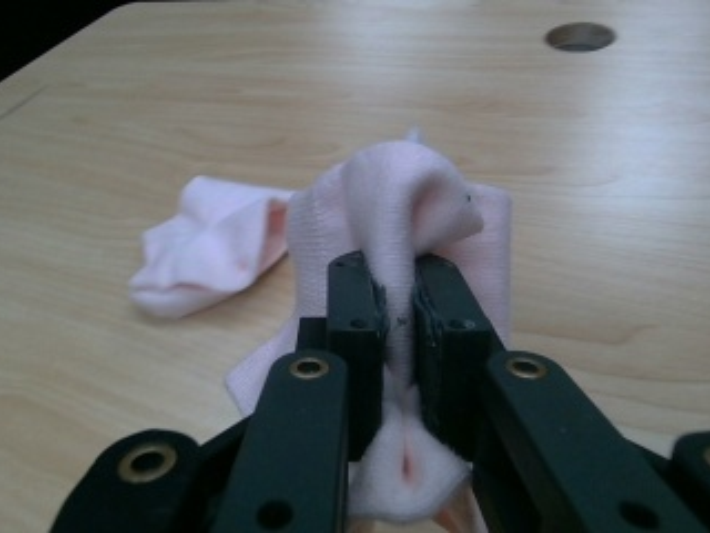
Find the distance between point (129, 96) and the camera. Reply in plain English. The camera is 42.6 cm from point (129, 96).
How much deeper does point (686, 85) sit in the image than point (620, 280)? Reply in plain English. About 8.7 cm.
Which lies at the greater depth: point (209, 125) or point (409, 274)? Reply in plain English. The more distant is point (209, 125).
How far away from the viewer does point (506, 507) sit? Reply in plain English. About 6.6 cm.
